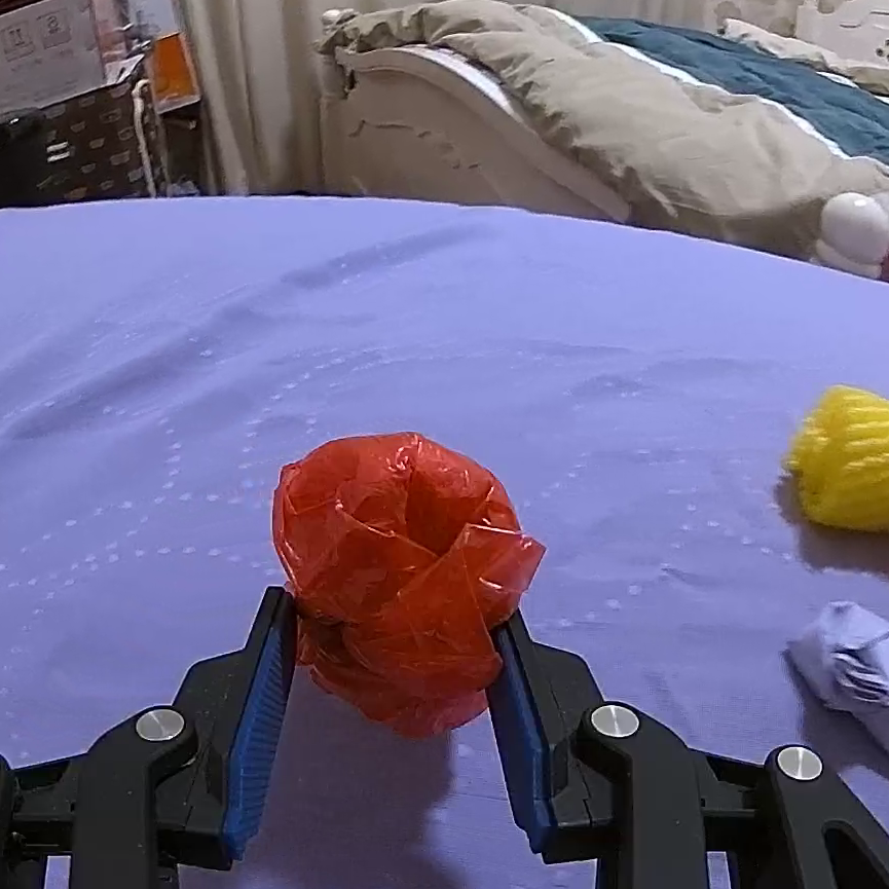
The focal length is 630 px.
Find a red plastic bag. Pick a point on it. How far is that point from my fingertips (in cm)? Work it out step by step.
Where the fingertips would meet: at (382, 612), depth ≈ 13.1 cm
Red plastic bag: at (402, 548), depth ≈ 9.5 cm
Ahead = object depth − fingertip depth = 9.5 − 13.1 = -3.6 cm
Right of the fingertips ≈ 0.3 cm
Down from the fingertips ≈ -2.0 cm
Straight-line distance = √(ahead² + right² + down²) = √((-3.6)² + 0.3² + (-2.0)²) = 4.1 cm
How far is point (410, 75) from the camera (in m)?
1.002
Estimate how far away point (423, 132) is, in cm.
106.7
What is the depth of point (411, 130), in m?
1.124
